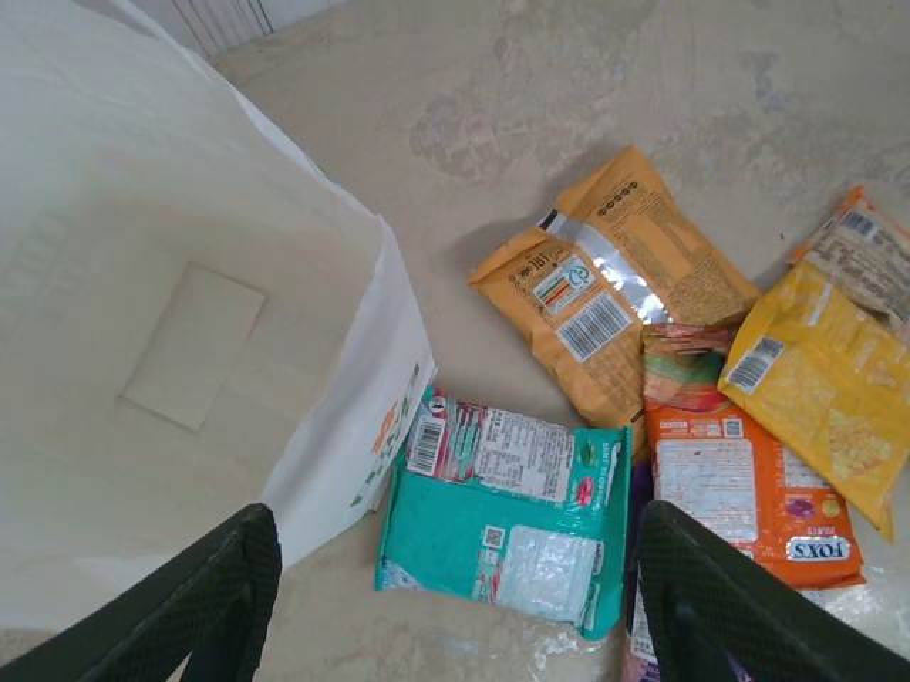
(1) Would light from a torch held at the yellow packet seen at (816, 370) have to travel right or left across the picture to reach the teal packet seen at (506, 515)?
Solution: left
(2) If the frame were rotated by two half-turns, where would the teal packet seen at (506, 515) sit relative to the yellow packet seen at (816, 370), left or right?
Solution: left
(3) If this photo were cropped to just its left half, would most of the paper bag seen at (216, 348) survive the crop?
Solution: yes
